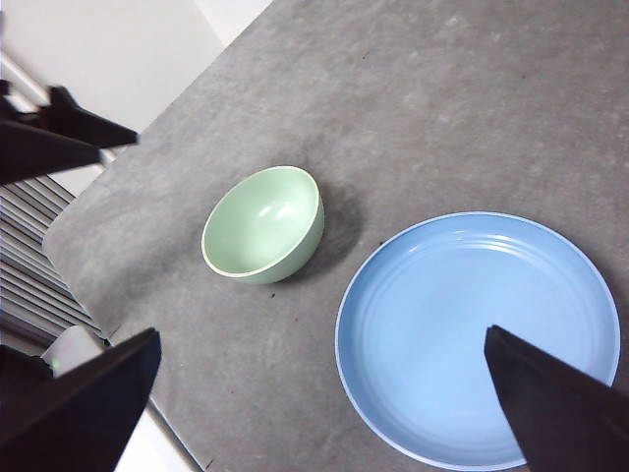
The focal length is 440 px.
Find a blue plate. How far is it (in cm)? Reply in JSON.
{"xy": [459, 274], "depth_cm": 37.0}
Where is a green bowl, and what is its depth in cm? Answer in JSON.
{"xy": [262, 230], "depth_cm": 51.0}
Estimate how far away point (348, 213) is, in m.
0.468
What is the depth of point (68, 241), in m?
0.674
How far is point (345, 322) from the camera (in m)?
0.371
